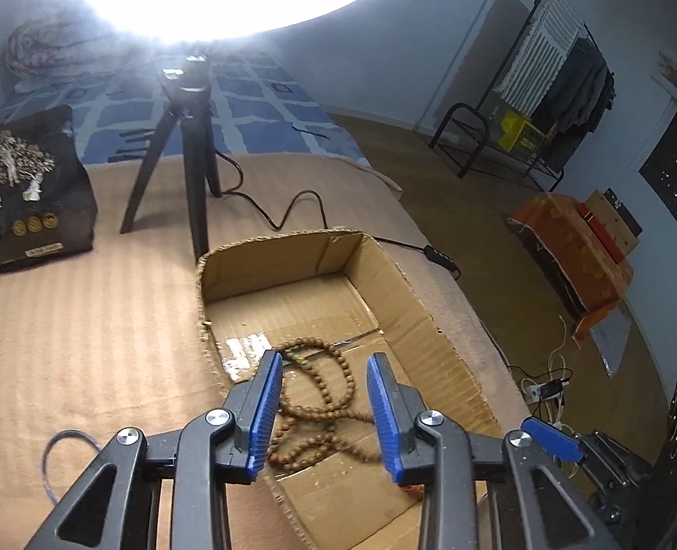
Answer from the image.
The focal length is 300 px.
**I'm trying to tell which is farther from the camera, the surface at (116, 166) or the black tripod near (196, 169).
1: the surface at (116, 166) 2: the black tripod near (196, 169)**
1: the surface at (116, 166)

**Is the surface at (236, 424) further away from the camera than the surface at (412, 240)?
1: Yes 2: No**
2: No

**In this picture, how far from the camera is the surface at (489, 294)?
1: 63.1 centimetres 2: 100.7 centimetres**
2: 100.7 centimetres

